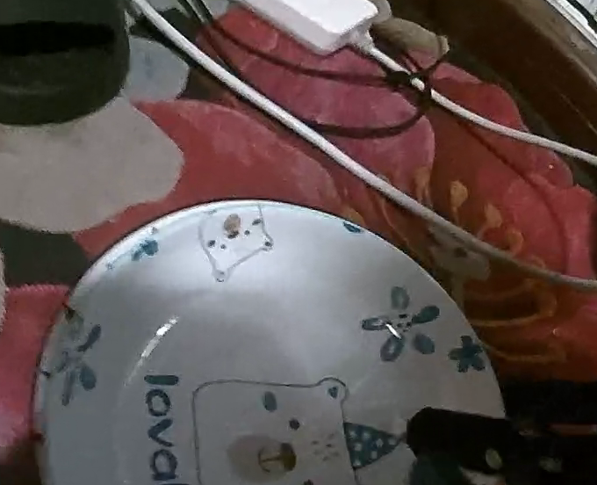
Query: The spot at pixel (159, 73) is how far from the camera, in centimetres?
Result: The camera is 31.6 centimetres from the spot at pixel (159, 73).
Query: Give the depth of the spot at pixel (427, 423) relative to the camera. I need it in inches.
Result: Its depth is about 7.3 inches.
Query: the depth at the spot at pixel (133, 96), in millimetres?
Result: It's about 298 millimetres away.
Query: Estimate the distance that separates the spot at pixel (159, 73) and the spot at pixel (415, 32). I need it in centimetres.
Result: Close to 27.7 centimetres.
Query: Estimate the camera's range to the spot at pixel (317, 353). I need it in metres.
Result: It's about 0.229 metres away.
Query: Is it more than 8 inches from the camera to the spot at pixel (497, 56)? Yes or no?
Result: Yes.
